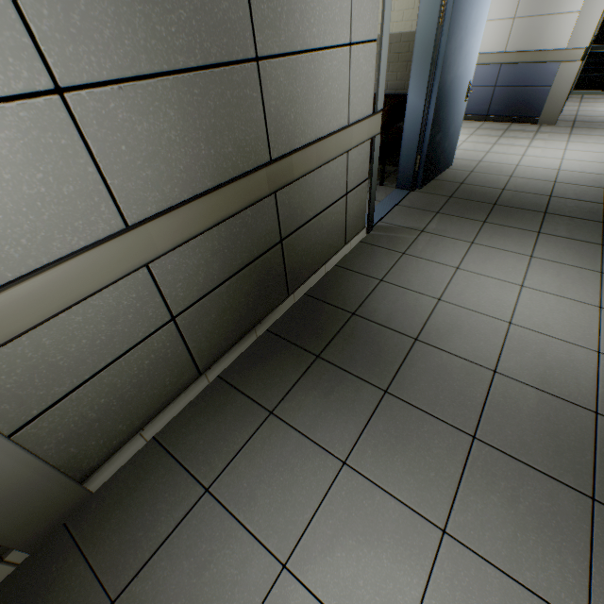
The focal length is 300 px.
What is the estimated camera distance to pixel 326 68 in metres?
1.89

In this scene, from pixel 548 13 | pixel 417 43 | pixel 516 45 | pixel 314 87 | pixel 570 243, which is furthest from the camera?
pixel 516 45

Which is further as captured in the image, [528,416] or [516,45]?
[516,45]

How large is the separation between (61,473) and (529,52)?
846 centimetres

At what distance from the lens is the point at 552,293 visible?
2385mm

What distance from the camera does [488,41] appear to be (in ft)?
18.8

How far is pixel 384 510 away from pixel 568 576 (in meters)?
0.71

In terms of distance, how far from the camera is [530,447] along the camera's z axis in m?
1.55

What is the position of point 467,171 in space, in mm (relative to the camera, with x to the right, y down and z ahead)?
(2423, -1912, 4418)

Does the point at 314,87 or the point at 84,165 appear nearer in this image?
the point at 84,165

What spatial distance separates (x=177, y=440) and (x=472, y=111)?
8.05 m

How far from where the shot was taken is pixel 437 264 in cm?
278

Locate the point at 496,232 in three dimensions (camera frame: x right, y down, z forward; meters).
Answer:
(2.01, -0.71, 3.11)

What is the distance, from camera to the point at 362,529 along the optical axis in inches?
53.2

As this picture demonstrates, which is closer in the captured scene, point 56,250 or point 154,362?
point 56,250

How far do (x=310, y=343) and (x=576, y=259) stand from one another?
252cm

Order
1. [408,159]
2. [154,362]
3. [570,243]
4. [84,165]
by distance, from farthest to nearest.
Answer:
[408,159], [570,243], [154,362], [84,165]

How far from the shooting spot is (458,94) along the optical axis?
12.2 ft

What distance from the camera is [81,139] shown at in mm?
1032

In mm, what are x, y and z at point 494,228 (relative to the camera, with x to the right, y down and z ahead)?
(2025, -767, 3168)

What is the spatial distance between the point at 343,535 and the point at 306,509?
19 cm

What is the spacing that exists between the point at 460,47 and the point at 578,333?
3216mm

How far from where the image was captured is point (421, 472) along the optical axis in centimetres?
151
